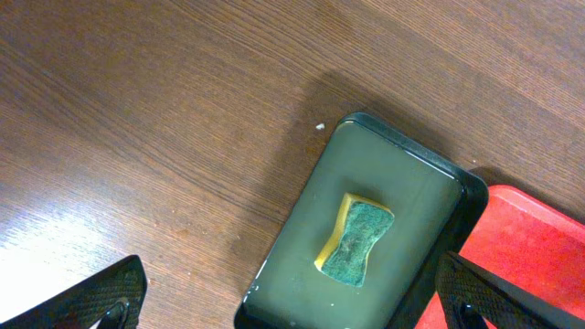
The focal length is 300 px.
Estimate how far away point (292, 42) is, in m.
0.327
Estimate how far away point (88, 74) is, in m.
0.314
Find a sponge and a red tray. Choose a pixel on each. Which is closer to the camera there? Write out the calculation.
Sponge: pixel (364, 222), depth ≈ 32.4 cm
Red tray: pixel (525, 243), depth ≈ 37.0 cm
Compare the depths: 32.4 < 37.0
Answer: sponge
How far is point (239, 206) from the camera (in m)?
0.341
